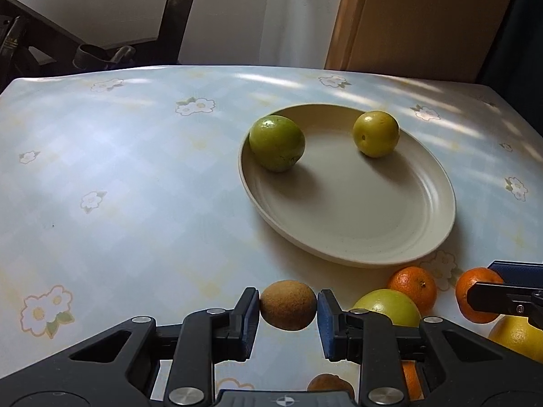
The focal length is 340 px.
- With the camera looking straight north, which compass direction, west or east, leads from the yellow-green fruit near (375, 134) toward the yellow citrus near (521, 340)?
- east
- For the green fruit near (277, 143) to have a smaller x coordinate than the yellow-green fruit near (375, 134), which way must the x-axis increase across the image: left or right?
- right
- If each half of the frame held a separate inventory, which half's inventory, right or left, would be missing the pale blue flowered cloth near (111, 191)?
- right
